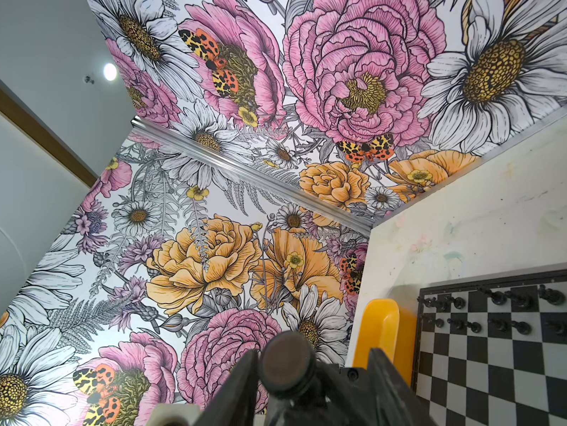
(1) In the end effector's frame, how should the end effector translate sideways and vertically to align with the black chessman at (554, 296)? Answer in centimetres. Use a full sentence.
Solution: To line the gripper up with the black chessman at (554, 296) in its own frame, it should move 30.9 centimetres to the right and 12.2 centimetres down.
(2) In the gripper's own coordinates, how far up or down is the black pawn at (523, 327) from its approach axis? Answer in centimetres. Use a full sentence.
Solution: For the arm to point straight at the black pawn at (523, 327), its up/down shift in the end effector's frame is 17.3 centimetres down.
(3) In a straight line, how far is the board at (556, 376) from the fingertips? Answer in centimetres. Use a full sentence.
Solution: From the end effector fingertips to the board at (556, 376) it is 36.2 centimetres.
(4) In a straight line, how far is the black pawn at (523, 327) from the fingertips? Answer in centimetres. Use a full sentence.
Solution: From the end effector fingertips to the black pawn at (523, 327) it is 37.7 centimetres.
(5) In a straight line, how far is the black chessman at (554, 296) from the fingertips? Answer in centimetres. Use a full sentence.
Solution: From the end effector fingertips to the black chessman at (554, 296) it is 37.1 centimetres.
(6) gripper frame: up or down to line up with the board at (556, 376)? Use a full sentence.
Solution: In the gripper's frame, the vertical direction toward the board at (556, 376) is down.
